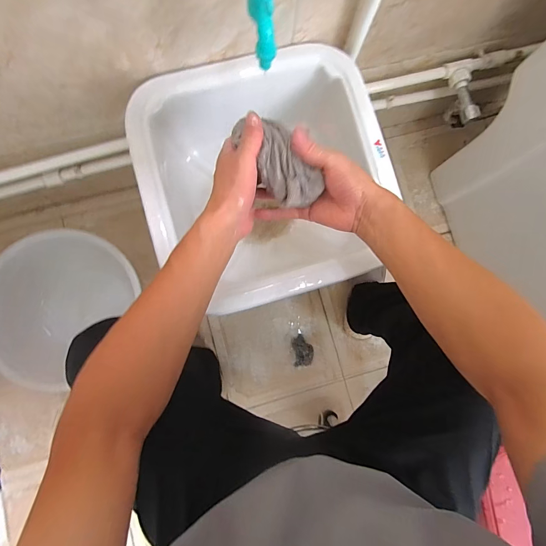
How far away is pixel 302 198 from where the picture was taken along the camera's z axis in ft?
1.301

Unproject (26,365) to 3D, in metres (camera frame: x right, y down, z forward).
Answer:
(-0.608, 0.230, 0.829)

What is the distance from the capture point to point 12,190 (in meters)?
0.692

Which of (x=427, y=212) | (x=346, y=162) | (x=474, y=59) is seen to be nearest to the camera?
(x=346, y=162)

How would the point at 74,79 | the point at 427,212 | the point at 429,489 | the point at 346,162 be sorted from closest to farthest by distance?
the point at 346,162 → the point at 429,489 → the point at 74,79 → the point at 427,212

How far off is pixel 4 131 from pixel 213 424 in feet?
2.361

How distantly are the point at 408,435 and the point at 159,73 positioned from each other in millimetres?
647

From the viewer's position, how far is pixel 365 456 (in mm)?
460

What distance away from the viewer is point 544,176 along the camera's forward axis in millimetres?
608

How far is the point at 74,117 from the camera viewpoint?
1.896 ft

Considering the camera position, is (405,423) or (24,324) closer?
(405,423)

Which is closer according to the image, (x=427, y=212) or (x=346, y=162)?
(x=346, y=162)

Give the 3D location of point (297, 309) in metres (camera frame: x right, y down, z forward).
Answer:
(0.065, 0.097, 0.883)

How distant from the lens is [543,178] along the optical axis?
612 mm

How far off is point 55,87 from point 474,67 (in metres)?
0.789

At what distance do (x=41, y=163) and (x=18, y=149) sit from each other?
0.042 m

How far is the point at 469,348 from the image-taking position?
12.93 inches

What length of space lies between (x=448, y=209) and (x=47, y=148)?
0.939 m

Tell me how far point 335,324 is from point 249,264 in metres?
0.340

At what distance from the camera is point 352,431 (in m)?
0.491

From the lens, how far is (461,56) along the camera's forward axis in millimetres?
698

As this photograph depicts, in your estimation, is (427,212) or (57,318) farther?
(427,212)

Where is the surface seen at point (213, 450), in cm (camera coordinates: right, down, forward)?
(-14.0, 41.5, 78.5)
